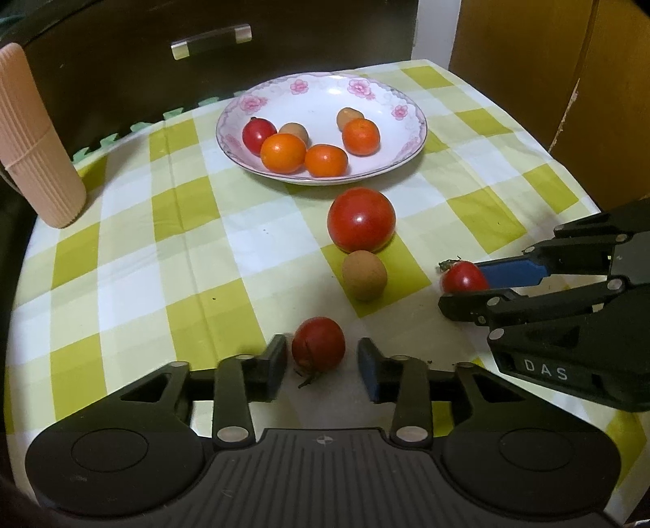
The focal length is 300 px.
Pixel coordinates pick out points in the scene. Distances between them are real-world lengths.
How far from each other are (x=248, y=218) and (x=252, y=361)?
13.9 centimetres

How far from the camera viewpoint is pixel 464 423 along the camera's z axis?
61mm

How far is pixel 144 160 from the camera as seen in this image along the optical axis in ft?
0.856

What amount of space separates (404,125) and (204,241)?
0.203 m

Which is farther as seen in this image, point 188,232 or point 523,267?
point 188,232

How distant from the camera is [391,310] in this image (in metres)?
0.185

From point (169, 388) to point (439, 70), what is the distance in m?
0.488

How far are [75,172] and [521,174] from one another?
1.466ft

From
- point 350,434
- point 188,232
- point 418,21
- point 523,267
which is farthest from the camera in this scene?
point 418,21

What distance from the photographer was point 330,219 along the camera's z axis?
0.191m

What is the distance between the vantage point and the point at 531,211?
0.755 ft

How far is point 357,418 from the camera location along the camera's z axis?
0.497ft

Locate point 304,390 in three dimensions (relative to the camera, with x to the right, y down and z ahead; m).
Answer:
(-0.011, 0.064, 0.159)

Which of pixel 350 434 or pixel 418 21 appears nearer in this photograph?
pixel 350 434

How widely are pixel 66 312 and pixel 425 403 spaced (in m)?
0.249

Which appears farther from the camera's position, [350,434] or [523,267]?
[523,267]

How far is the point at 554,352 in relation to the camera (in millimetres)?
78

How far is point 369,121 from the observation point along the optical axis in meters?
0.233

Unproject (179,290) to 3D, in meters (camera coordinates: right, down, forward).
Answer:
(-0.097, 0.010, 0.189)

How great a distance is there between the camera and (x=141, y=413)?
61mm

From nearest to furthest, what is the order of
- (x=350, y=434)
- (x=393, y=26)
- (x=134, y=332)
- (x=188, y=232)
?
(x=350, y=434), (x=134, y=332), (x=188, y=232), (x=393, y=26)

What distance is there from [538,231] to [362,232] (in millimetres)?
171

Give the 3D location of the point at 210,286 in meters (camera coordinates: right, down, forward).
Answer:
(-0.075, 0.007, 0.192)
